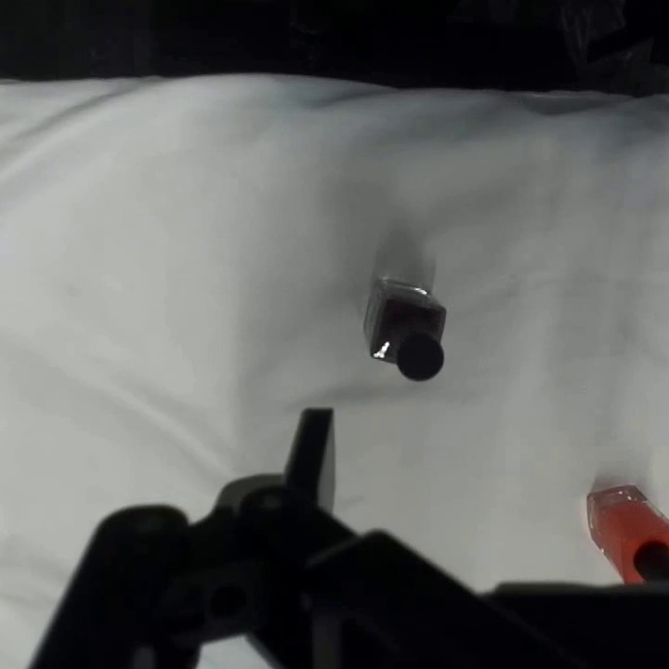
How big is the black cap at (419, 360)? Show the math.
Actual size ~ 1.7 cm
Edges: (419, 333), (419, 380)
Size in the image = 380 - 333 = 47 px
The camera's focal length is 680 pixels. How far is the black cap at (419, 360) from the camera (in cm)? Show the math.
Depth = focal length * actual size / size in the image = 680 * 1.7 / 47 = 24.6 cm
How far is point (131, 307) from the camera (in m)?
0.304
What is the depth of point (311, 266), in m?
0.308
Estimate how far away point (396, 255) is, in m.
0.310
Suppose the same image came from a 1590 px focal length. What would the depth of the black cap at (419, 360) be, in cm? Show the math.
Depth = focal length * actual size / size in the image = 1590 * 1.7 / 47 = 57.5 cm
